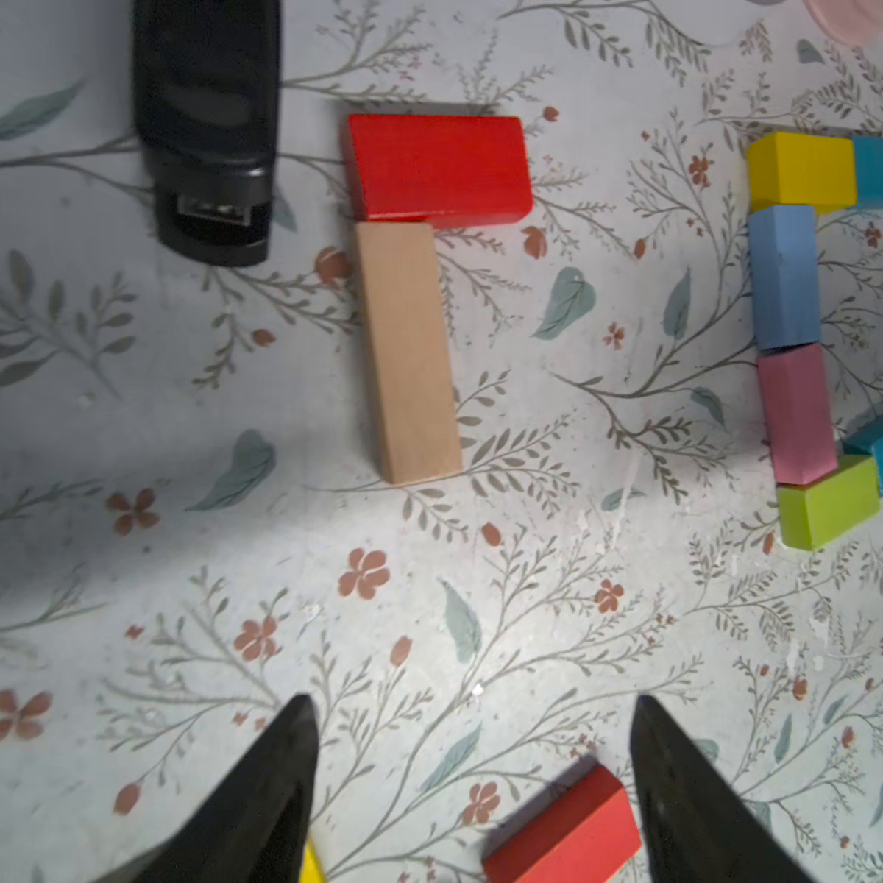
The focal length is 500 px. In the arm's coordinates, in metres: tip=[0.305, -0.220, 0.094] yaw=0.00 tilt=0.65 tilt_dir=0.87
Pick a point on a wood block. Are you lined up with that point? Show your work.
Wood block: at (421, 449)
Where the gripper would land if it went straight down: (369, 607)
Error right in the picture ≈ 0.012 m
Error up in the picture ≈ 0.049 m
Picture right, in the arm's axes = (cos(yaw), sin(yaw)) = (cos(0.00), sin(0.00)) = (1.000, 0.000)
Picture up, in the arm's axes = (-sin(yaw), cos(yaw)) = (0.000, 1.000)
Move = error right × picture right + error up × picture up = 0.012 × (1.000, 0.000) + 0.049 × (0.000, 1.000) = (0.012, 0.049) m
Goal = tip + move = (0.305, -0.220) + (0.012, 0.049) = (0.317, -0.171) m
Distance to move = √(0.012² + 0.049²) = 0.050 m
Lined up (within 0.02 m)? 0.050 ≥ 0.02, so no
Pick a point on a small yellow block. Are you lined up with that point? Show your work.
Small yellow block: at (798, 167)
Where the gripper would land if it went straight down: (369, 607)
Error right in the picture ≈ 0.195 m
Error up in the picture ≈ 0.171 m
Picture right, in the arm's axes = (cos(yaw), sin(yaw)) = (cos(0.00), sin(0.00)) = (1.000, 0.000)
Picture up, in the arm's axes = (-sin(yaw), cos(yaw)) = (0.000, 1.000)
Move = error right × picture right + error up × picture up = 0.195 × (1.000, 0.000) + 0.171 × (0.000, 1.000) = (0.195, 0.171) m
Goal = tip + move = (0.305, -0.220) + (0.195, 0.171) = (0.500, -0.049) m
Distance to move = √(0.195² + 0.171²) = 0.259 m
Lined up (within 0.02 m)? 0.259 ≥ 0.02, so no
